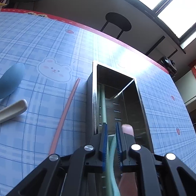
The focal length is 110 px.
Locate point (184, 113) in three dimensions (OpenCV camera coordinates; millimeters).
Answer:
(365, 65, 373)

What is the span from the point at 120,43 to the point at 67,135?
1.277 ft

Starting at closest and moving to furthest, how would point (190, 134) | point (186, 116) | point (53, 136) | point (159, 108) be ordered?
point (53, 136), point (159, 108), point (190, 134), point (186, 116)

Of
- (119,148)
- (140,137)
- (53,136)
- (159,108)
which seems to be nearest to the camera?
(119,148)

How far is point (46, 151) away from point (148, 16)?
1.295 metres

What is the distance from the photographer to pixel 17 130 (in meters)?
0.110

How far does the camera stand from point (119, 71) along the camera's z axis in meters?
0.201

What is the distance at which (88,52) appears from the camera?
0.867 ft

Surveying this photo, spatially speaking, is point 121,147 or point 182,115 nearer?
point 121,147

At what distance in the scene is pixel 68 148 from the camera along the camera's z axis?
0.131 meters

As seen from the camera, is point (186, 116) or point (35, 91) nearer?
point (35, 91)

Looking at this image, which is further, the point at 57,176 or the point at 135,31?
the point at 135,31

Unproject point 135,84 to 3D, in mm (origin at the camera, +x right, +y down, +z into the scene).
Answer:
(71, -26, 207)

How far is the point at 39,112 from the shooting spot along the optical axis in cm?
13.7

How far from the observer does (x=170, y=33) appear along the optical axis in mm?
1042

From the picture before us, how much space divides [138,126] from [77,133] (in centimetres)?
9.7

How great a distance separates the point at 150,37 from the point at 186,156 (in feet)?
4.158

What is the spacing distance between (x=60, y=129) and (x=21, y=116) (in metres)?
0.056

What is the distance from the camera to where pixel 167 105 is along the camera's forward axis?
318 millimetres

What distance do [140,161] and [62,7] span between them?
1160mm

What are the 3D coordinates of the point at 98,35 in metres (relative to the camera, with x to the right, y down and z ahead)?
(-0.005, -0.213, 0.346)

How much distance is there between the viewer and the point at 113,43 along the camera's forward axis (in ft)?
1.200

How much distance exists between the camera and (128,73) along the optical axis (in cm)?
29.9
